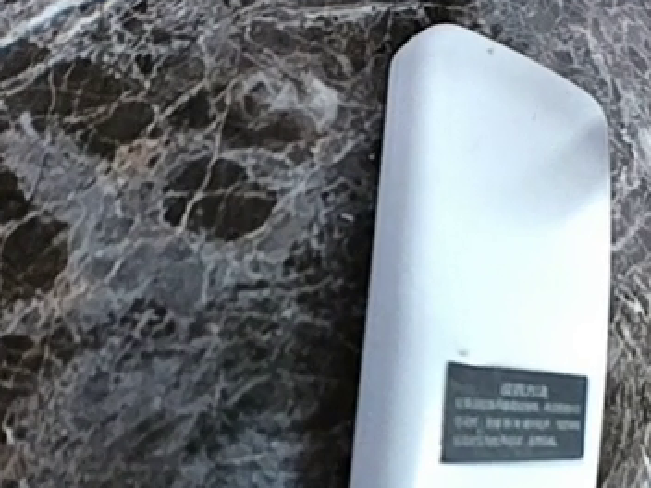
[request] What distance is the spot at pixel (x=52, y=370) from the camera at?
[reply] 90 mm
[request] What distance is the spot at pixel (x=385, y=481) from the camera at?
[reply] 96 mm
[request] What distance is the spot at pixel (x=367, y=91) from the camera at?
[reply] 126 mm
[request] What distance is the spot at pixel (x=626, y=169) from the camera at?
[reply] 164 mm
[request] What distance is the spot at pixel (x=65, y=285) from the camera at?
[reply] 93 mm
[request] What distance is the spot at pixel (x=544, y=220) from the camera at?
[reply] 118 mm
